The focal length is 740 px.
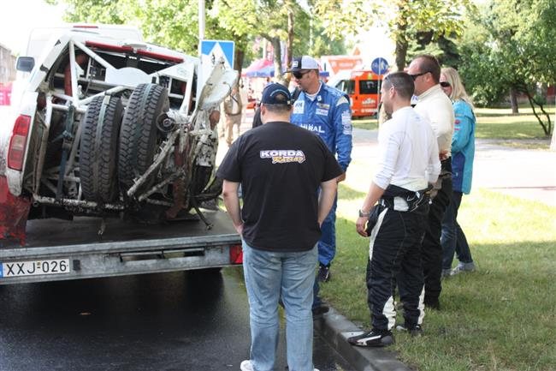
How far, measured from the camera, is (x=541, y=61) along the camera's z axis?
26.1 m

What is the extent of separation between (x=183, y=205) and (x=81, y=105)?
47.6 inches

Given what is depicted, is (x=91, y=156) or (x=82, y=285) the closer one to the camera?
(x=91, y=156)

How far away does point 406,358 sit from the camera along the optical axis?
4781 millimetres

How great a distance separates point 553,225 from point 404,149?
5.21 m

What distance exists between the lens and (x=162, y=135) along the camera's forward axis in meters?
5.95

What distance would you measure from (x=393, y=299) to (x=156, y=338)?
1.90 m

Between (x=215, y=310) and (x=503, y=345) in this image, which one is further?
(x=215, y=310)

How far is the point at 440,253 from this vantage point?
5.87 meters

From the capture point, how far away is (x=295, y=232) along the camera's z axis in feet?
14.1

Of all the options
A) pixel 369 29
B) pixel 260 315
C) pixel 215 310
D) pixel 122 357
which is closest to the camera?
pixel 260 315

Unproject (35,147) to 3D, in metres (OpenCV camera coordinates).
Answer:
(-1.88, -0.29, 5.73)

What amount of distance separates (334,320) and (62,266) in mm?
2124

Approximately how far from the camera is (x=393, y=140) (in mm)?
4852

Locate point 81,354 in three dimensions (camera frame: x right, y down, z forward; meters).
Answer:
(-1.43, 1.22, 5.36)

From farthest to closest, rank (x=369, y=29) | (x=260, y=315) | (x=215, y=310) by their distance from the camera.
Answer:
(x=369, y=29) → (x=215, y=310) → (x=260, y=315)

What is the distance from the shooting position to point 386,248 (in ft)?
16.4

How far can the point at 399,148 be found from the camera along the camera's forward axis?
489cm

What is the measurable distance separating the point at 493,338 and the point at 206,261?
2.24 meters

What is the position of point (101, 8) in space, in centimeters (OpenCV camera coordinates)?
(-906, -909, 3788)

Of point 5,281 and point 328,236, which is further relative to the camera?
point 328,236

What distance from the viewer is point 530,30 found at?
28.8 meters

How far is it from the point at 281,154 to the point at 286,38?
17721 mm
